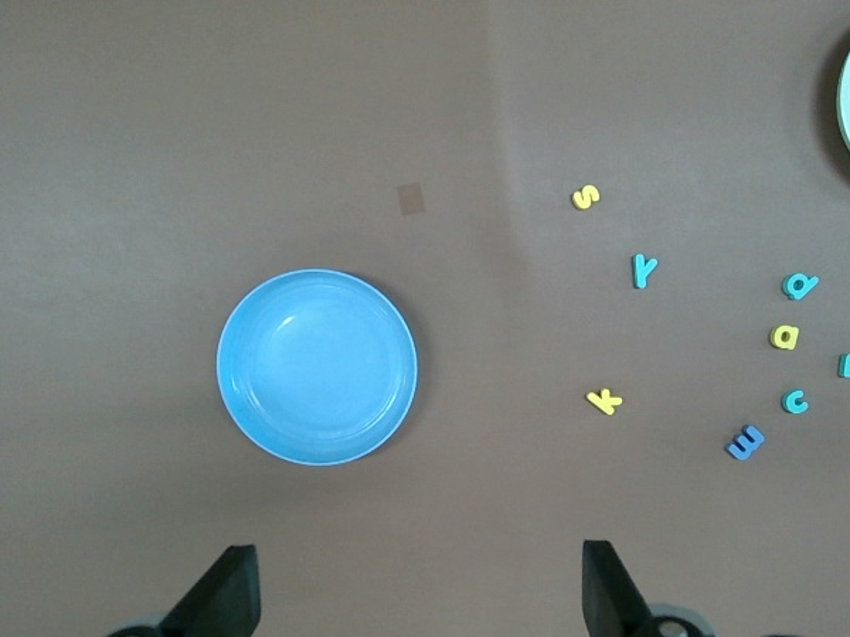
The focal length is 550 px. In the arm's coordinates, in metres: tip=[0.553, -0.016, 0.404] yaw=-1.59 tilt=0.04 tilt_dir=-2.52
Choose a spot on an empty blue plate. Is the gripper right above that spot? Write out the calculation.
Empty blue plate: pixel (316, 367)
Going straight down, the gripper lands at: (438, 357)
Gap right in the picture ≈ -0.126 m
Gap up in the picture ≈ -0.005 m
Picture right, in the arm's axes = (cos(yaw), sin(yaw)) = (cos(-1.59), sin(-1.59)) = (-0.019, -1.000)
Picture up, in the arm's axes = (-sin(yaw), cos(yaw)) = (1.000, -0.019)
Move = gap right * picture right + gap up * picture up = -0.126 * (-0.019, -1.000) + (-0.005) * (1.000, -0.019) = (-0.003, 0.126) m
Target = tip + move = (0.553, -0.016) + (-0.003, 0.126) = (0.550, 0.110) m
Length of the move = sqrt((-0.003)^2 + 0.126^2) = 0.126 m
Lined up (within 0.02 m)? 0.126 >= 0.02, so no
